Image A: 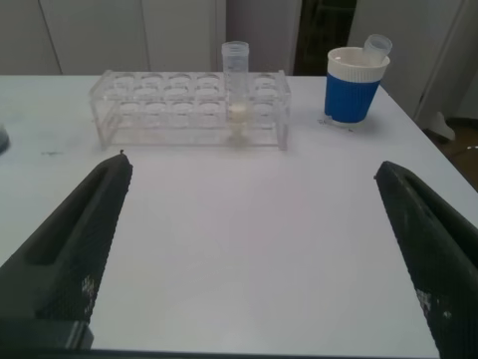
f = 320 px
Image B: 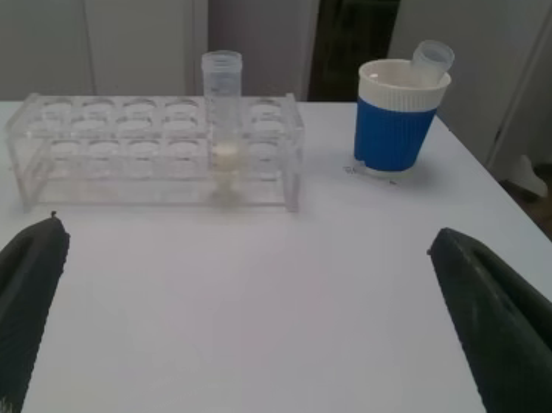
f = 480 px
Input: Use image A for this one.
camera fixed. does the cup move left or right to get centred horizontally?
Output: left
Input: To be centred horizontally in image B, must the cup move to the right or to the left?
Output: left
